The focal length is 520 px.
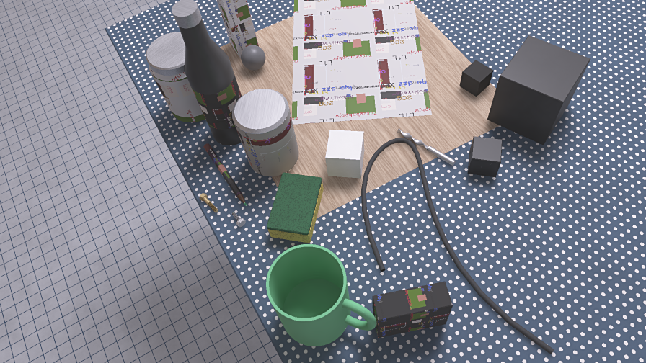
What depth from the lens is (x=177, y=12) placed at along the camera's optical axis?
59.5 centimetres

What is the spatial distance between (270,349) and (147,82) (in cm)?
81.4

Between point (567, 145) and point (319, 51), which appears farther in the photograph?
point (319, 51)

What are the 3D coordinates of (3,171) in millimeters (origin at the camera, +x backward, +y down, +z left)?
(-1775, -36, 1086)

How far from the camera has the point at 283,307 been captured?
637mm

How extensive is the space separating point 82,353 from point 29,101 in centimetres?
102.1

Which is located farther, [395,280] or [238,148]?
[238,148]

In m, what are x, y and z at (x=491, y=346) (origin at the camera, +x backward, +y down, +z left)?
(-0.596, 0.189, -0.192)

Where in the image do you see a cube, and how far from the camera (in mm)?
(344, 153), 696 mm

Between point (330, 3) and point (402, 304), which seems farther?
point (330, 3)

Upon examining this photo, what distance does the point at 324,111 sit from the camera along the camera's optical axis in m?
0.80

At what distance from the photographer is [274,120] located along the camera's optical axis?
655mm

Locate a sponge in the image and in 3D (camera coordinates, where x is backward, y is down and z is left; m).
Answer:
(295, 207), at (-0.678, 0.034, 0.035)

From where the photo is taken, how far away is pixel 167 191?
65.86 inches

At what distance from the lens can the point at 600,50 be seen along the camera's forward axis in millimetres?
812

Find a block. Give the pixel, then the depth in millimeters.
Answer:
[484,156], 685 millimeters

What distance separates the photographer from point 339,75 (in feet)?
2.73

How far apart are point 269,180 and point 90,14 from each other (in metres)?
1.82

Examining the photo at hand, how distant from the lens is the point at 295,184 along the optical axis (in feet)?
2.29

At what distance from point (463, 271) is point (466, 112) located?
254 millimetres
